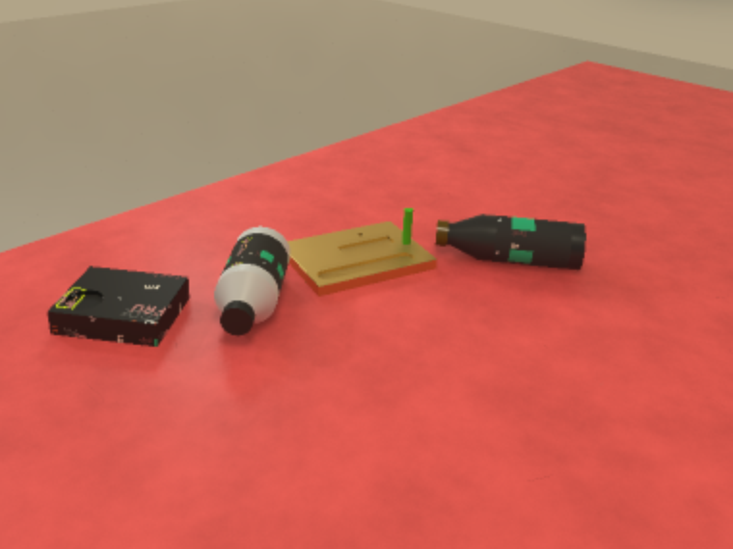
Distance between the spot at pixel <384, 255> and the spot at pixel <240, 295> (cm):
21
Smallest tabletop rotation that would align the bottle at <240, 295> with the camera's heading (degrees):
2
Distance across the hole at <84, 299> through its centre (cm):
4
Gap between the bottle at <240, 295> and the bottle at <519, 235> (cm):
17
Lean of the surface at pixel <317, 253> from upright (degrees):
90
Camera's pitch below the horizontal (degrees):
30
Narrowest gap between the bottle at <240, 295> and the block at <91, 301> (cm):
4
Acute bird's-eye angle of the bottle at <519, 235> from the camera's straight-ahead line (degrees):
84
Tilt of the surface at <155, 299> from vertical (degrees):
89
